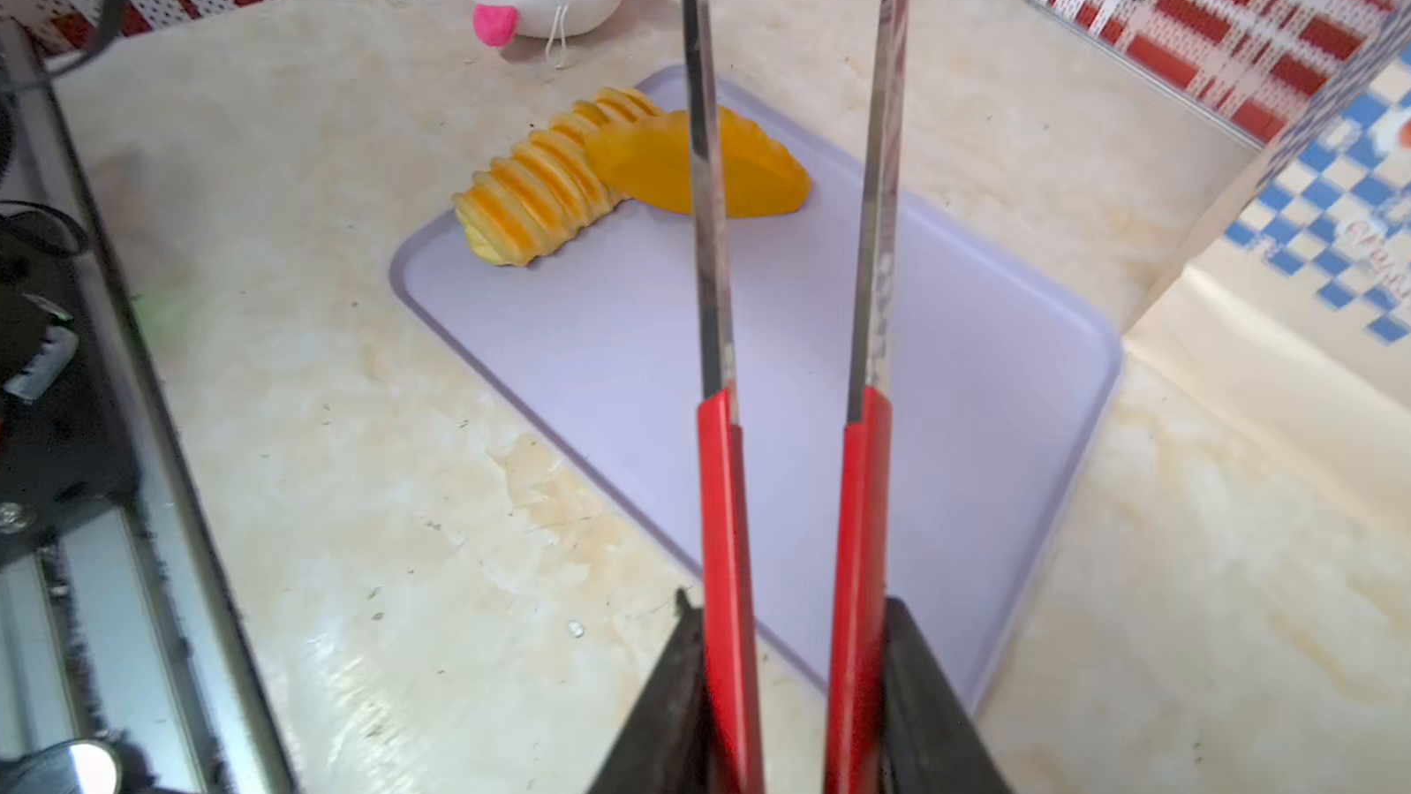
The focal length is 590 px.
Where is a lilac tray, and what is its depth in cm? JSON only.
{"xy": [577, 331], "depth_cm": 34.1}
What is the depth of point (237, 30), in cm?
44.9
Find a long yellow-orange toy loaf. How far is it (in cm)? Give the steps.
Position in the image: (530, 202)
Opposite edges: (531, 131), (595, 221)
Apparent span = sqrt((595 - 531)^2 + (221 - 131)^2) = 110 px
True span ≈ 6.6 cm
Depth = focal length * true span / apparent span = 590 * 6.6 / 110 = 35.4 cm
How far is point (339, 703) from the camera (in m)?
0.243
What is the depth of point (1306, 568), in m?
0.313
